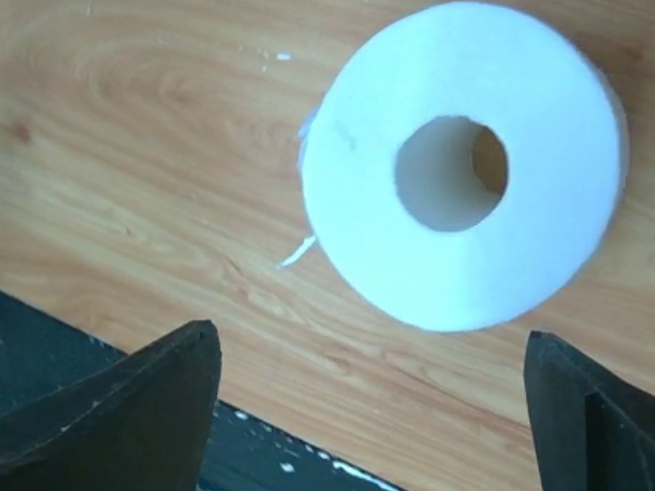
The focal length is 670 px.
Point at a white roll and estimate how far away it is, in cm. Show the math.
Location: (453, 255)
Endpoints: (348, 281), (578, 50)
Size in pixels = sqrt((578 - 348)**2 + (281 - 50)**2) = 326 px
Physical size ~ 10.8 cm
Distance = focal length * physical size / size in pixels = 670 * 10.8 / 326 = 22.2 cm
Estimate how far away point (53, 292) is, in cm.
44.8
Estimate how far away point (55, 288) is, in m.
0.447
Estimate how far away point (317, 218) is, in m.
0.240
